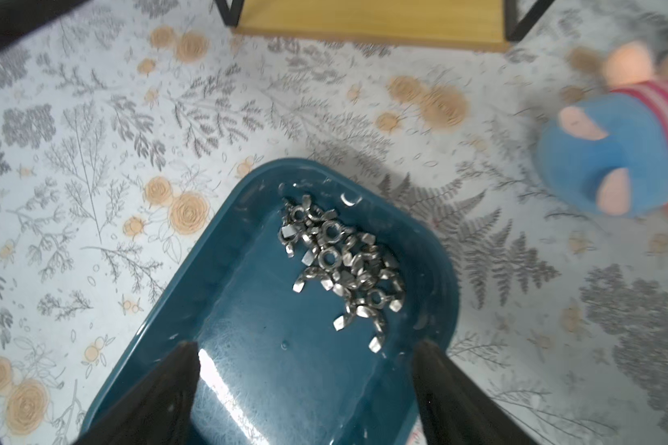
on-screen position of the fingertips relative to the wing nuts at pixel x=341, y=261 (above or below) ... below
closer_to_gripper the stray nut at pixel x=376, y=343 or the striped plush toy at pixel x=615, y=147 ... the stray nut
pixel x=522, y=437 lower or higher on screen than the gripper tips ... lower
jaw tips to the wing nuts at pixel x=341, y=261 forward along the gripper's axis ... 4.9 in
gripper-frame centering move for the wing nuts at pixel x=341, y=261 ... 1.1 in to the right / 2.3 in down
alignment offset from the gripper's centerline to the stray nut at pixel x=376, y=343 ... 2.1 in to the right / 4.0 in down
